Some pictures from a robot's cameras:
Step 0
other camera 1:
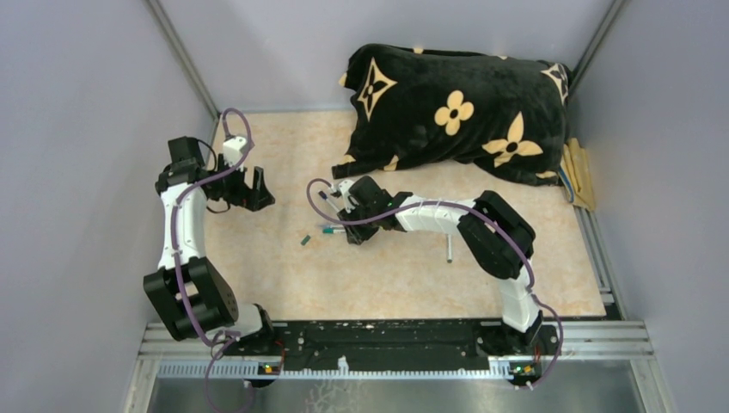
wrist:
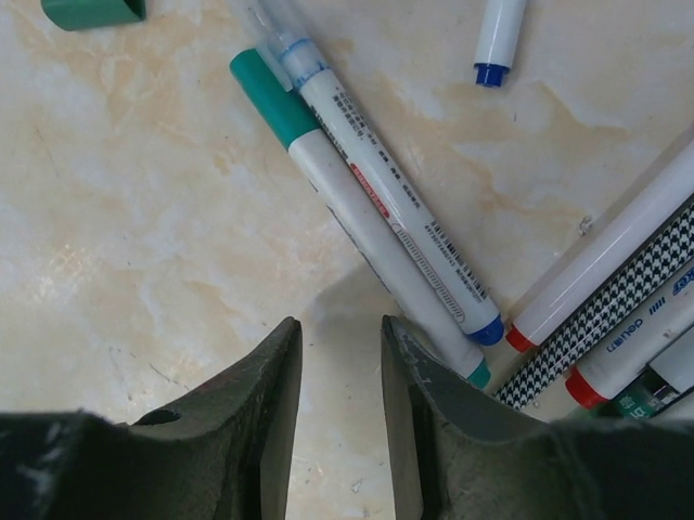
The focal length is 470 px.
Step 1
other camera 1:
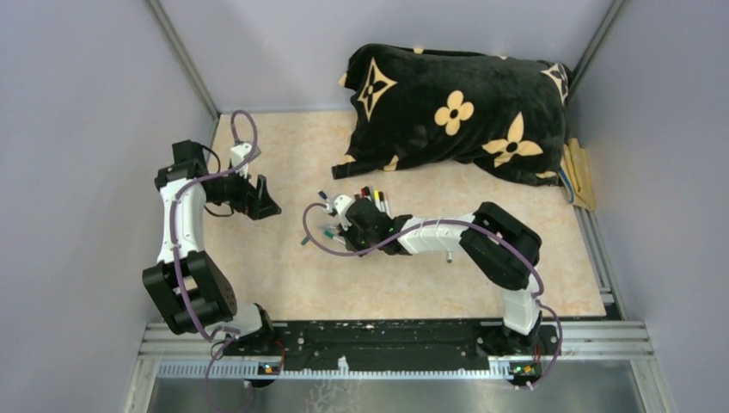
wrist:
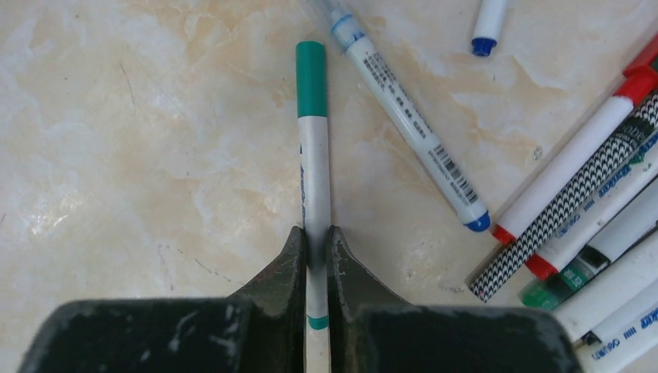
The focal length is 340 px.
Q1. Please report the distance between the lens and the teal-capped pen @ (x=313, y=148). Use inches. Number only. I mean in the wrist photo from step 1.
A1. 5.4

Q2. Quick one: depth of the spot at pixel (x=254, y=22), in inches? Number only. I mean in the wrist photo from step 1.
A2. 5.8

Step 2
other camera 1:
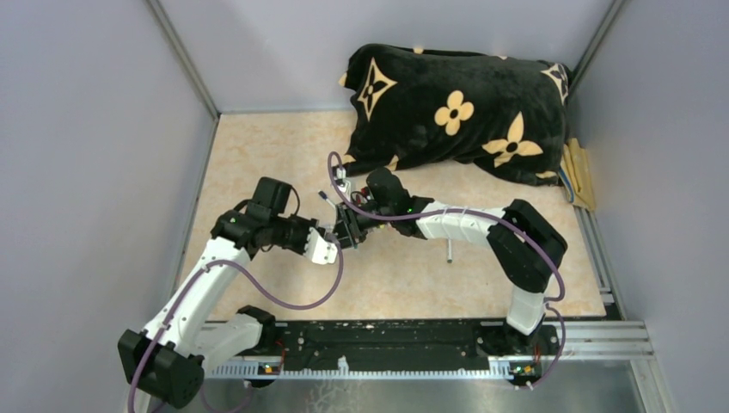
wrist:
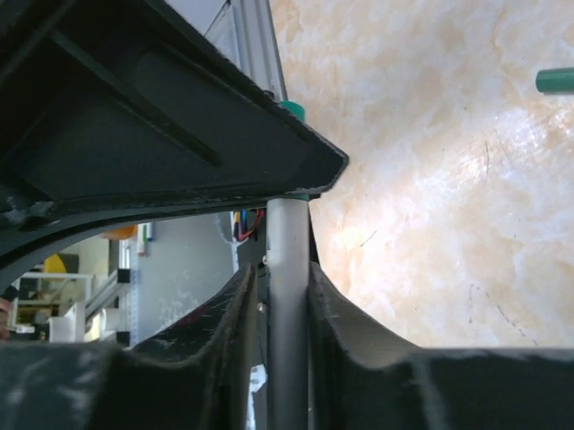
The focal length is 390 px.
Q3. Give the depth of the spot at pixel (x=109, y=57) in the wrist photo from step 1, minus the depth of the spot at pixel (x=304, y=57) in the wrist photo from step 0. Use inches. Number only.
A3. 0.9

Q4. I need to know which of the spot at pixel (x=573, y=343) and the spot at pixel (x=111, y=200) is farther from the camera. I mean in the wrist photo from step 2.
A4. spot at pixel (x=573, y=343)

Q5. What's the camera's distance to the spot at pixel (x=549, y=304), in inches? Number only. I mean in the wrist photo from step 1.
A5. 5.5

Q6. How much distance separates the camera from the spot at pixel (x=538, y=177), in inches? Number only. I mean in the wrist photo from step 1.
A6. 5.4

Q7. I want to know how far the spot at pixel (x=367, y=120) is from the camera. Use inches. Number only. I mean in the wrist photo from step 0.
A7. 5.5

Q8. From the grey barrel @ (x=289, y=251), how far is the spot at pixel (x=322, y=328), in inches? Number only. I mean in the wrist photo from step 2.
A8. 1.2

